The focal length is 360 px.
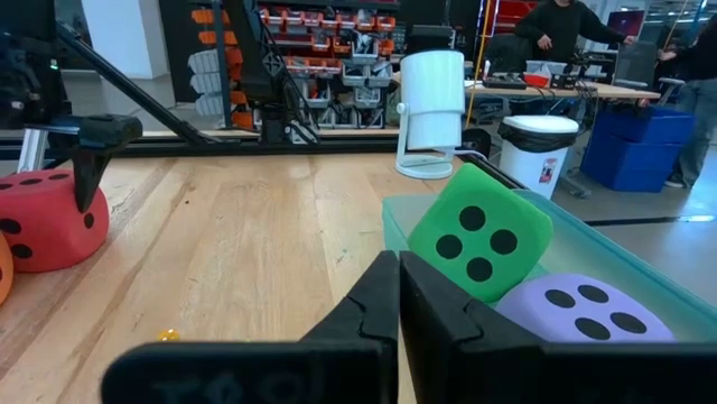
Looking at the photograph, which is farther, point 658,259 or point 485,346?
point 658,259

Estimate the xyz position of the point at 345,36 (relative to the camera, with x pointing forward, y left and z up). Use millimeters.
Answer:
(1998, 77, 924)

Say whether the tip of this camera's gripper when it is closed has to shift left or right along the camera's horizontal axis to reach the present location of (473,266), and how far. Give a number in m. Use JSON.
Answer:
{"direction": "right", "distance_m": 0.068}

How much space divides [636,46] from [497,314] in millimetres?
3743

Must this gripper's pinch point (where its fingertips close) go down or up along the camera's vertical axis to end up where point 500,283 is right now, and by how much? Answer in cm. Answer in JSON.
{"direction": "down", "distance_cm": 3.5}

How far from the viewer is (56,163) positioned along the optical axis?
587mm

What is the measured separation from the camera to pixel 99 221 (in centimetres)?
37.8

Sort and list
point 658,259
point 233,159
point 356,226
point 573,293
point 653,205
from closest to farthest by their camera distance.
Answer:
1. point 573,293
2. point 356,226
3. point 233,159
4. point 658,259
5. point 653,205

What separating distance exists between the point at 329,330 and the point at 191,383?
2.8cm

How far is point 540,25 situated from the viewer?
2.468 m

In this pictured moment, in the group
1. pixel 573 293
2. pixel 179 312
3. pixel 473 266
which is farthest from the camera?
pixel 179 312

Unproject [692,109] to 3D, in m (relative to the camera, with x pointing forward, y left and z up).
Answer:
(2.451, -2.257, 0.646)

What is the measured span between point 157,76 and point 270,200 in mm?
4711

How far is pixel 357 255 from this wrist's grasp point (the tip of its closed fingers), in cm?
29.4

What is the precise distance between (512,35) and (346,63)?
1403 mm

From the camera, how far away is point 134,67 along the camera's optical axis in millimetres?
4243

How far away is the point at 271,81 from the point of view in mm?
623

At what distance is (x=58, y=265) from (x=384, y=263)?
39.5 centimetres

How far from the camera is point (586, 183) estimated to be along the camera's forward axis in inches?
103.46

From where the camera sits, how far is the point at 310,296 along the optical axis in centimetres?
33.6

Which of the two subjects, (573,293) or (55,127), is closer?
(573,293)

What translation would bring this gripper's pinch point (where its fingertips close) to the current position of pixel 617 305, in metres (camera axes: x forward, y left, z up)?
(0.100, -0.139, -0.040)

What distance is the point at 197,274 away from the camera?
359 mm

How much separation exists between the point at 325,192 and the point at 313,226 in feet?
0.338

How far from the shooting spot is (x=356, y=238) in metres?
0.433

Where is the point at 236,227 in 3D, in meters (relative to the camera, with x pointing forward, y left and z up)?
(0.443, 0.149, -0.027)

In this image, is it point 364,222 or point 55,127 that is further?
point 364,222
